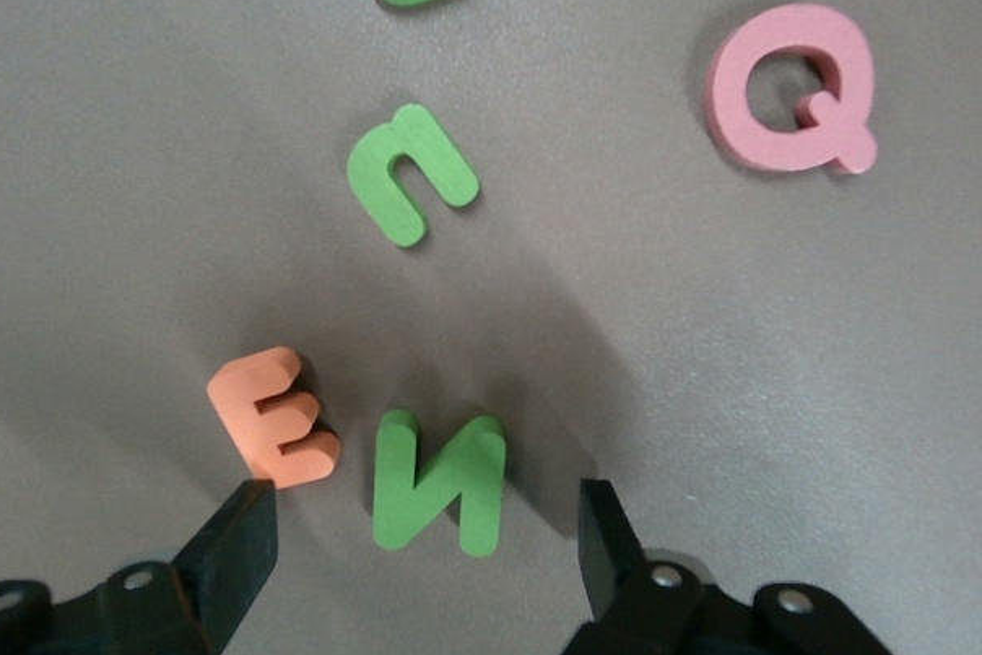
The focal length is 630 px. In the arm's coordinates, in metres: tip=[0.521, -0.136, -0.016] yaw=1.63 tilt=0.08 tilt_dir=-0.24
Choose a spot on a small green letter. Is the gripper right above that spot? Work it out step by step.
Small green letter: pixel (467, 470)
Going straight down, the gripper lands at: (427, 524)
Offset right in the image ≈ 0.011 m
Offset up in the image ≈ 0.023 m
Image right, in the arm's axes = (cos(yaw), sin(yaw)) = (cos(1.63), sin(1.63)) = (-0.059, 0.998)
Image up, in the arm's axes = (-sin(yaw), cos(yaw)) = (-0.998, -0.059)
Move = offset right · image right + offset up · image up = 0.011 · (-0.059, 0.998) + 0.023 · (-0.998, -0.059) = (-0.024, 0.010) m
Goal = tip + move = (0.521, -0.136) + (-0.024, 0.010) = (0.497, -0.126) m
Length of the move = √((-0.024)² + 0.010²) = 0.026 m
Lined up (within 0.02 m)? 0.026 ≥ 0.02, so no
